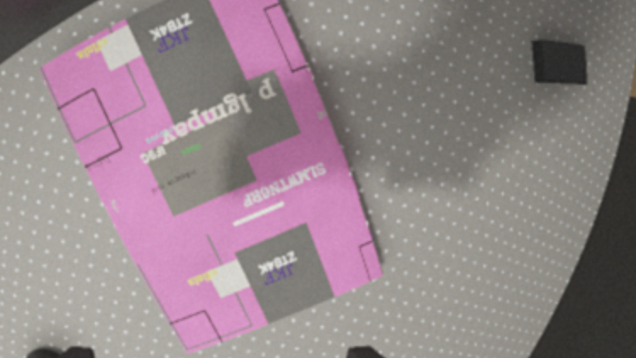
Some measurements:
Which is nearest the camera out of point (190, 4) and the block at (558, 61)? point (190, 4)
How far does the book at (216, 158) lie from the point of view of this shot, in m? 0.188 m
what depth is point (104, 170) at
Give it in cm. 17.6 cm
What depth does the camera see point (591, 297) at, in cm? 45.5 cm
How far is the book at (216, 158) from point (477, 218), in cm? 16.1 cm
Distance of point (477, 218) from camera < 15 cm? no
